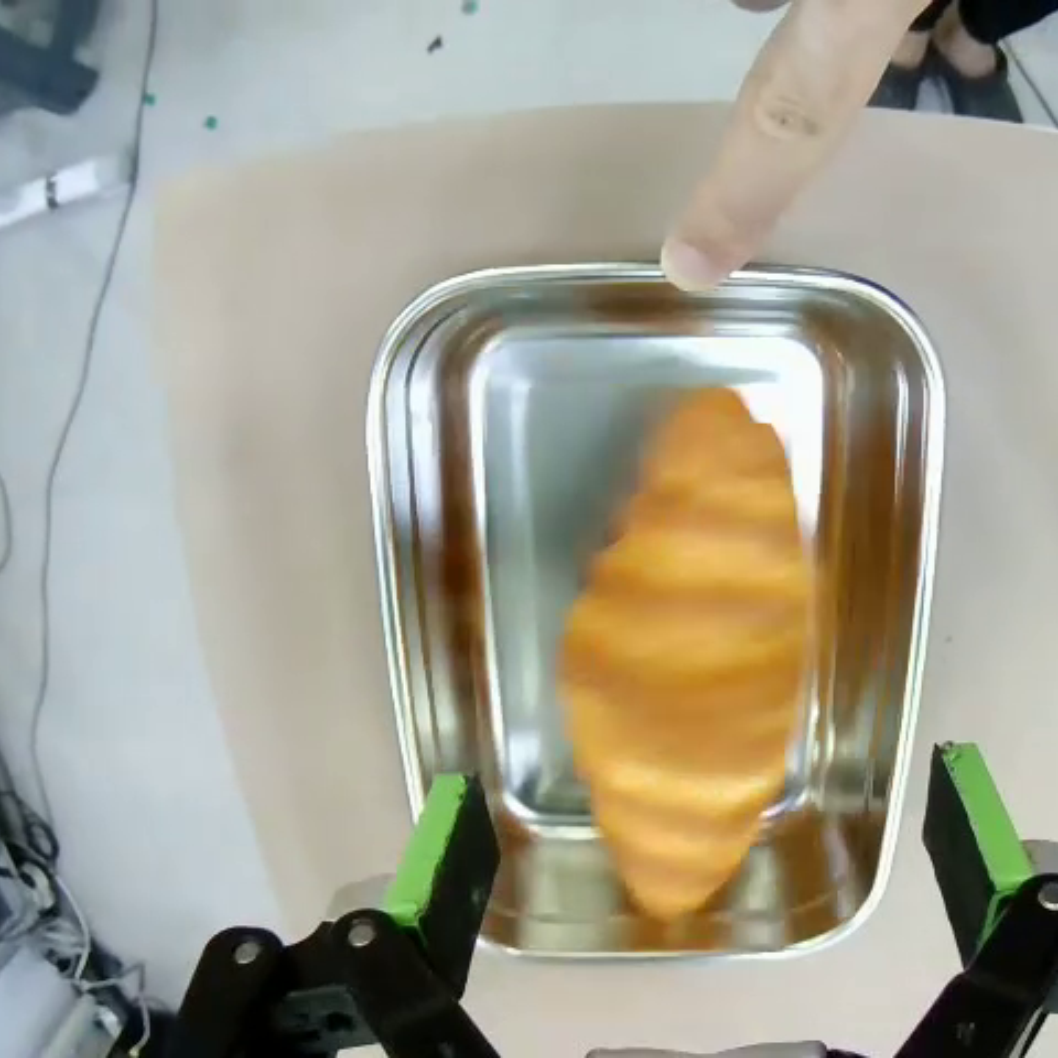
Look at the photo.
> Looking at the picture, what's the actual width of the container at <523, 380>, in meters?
0.128 meters
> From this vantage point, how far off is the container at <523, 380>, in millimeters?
221 millimeters
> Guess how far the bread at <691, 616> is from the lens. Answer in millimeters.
174 millimeters
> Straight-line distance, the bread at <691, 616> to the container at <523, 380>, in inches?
3.5 inches
